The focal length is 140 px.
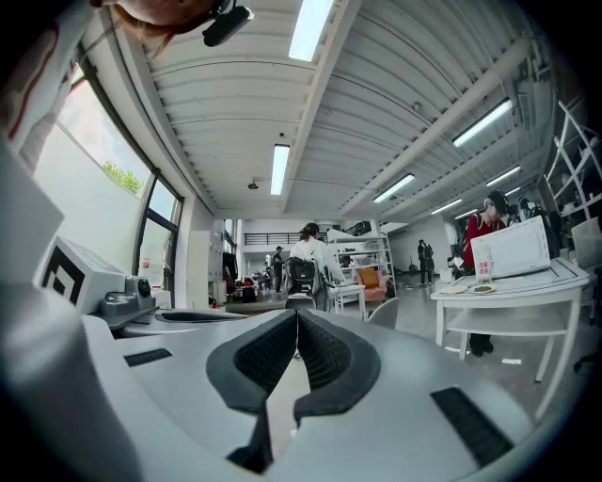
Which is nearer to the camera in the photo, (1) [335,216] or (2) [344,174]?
(2) [344,174]

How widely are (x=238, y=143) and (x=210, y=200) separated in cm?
185.9

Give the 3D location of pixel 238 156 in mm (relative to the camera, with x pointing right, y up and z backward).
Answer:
(-1021, 1339, -2061)

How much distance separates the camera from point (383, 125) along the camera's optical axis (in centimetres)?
160.5

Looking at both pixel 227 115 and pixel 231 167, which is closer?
pixel 227 115

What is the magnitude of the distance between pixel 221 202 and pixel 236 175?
127.5cm

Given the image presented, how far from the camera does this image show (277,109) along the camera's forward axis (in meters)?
1.384

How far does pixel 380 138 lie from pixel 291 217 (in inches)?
116.70

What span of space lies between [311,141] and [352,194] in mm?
2089

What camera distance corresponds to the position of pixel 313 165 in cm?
246.9

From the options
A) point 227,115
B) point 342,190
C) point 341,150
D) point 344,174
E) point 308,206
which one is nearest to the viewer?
point 227,115

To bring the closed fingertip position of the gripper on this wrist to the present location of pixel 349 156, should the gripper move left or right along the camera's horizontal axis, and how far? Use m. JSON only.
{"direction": "right", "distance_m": 0.900}

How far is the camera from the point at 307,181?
294.5 centimetres

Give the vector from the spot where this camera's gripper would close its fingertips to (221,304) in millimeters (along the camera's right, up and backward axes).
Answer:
(-1467, -1209, -2215)

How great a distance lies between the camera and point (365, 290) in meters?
2.971

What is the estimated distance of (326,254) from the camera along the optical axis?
149.2cm

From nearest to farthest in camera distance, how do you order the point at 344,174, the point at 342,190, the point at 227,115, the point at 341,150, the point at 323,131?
1. the point at 227,115
2. the point at 323,131
3. the point at 341,150
4. the point at 344,174
5. the point at 342,190

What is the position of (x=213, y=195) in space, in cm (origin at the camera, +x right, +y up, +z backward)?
(-208.5, 100.9, -302.0)

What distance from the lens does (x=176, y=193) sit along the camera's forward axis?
7.112 feet

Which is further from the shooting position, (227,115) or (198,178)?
(198,178)

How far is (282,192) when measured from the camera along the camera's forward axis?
296.3cm

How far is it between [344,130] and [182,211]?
320.0 centimetres

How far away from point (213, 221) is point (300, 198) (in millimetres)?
2459

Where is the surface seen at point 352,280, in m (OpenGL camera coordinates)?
(1.403, -1.147, -3.594)

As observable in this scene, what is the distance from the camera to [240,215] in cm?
374.7

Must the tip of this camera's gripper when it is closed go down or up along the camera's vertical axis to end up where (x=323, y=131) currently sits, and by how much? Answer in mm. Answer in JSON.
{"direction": "up", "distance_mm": 1588}

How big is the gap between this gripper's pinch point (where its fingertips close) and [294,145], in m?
2.281
